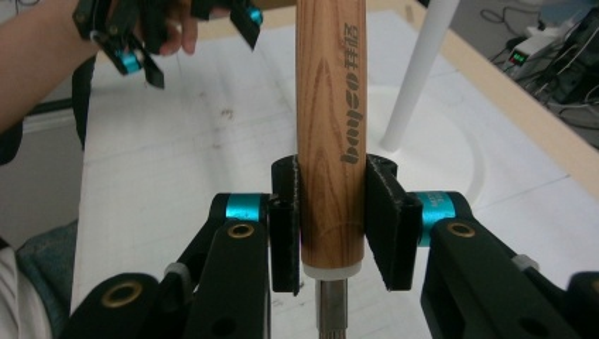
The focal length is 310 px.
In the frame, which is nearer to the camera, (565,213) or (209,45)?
(565,213)

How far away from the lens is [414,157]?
0.336 meters

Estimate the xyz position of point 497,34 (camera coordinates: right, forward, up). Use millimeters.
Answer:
(1095, 1678, 741)

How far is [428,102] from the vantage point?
38.9cm

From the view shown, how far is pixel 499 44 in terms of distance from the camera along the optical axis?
1.620 meters

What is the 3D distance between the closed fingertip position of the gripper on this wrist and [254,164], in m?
0.237

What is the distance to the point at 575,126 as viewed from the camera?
125.3 centimetres

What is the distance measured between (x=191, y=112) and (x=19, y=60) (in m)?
0.169

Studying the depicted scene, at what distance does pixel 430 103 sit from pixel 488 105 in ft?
0.281

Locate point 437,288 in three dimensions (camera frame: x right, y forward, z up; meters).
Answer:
(0.031, 0.069, -0.027)

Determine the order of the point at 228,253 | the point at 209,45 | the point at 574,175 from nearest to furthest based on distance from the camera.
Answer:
the point at 228,253
the point at 574,175
the point at 209,45

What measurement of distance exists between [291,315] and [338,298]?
0.569 feet

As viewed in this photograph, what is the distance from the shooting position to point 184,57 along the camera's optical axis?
46.3cm

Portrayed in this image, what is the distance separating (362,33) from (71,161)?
134.3 centimetres

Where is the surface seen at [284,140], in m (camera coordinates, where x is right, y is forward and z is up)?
(-0.017, 0.363, 0.034)

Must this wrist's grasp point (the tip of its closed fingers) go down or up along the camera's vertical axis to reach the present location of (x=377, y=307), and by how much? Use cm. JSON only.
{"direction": "down", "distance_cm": 10.8}

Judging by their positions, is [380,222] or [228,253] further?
[380,222]

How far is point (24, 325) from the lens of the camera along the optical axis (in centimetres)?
32.3

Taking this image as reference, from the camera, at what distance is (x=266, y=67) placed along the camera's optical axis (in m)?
0.448

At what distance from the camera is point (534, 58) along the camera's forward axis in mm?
1327

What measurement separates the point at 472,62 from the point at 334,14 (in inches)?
18.81

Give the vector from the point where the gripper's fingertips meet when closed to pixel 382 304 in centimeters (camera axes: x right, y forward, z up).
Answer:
(6.0, 14.3, -10.6)

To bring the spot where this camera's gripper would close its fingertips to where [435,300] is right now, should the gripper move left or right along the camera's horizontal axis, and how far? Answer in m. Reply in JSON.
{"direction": "right", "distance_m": 0.022}

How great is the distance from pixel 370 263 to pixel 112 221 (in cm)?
25.1

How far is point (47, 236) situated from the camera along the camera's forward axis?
0.414m

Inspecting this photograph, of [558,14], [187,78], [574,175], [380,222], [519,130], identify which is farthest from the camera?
[558,14]

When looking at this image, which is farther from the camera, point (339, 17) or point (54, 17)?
point (54, 17)
